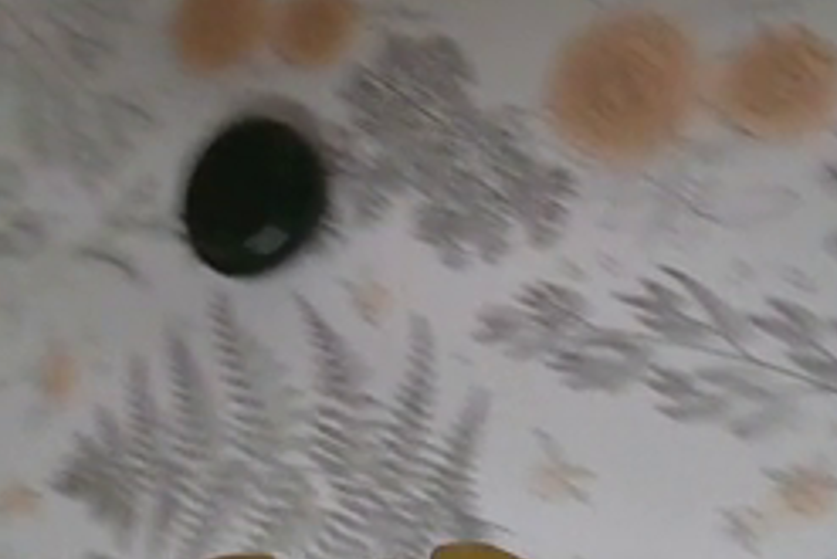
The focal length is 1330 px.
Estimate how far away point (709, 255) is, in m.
0.329
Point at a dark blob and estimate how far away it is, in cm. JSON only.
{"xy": [255, 194], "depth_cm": 39.1}
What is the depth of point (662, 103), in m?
0.346
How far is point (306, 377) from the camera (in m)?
0.387
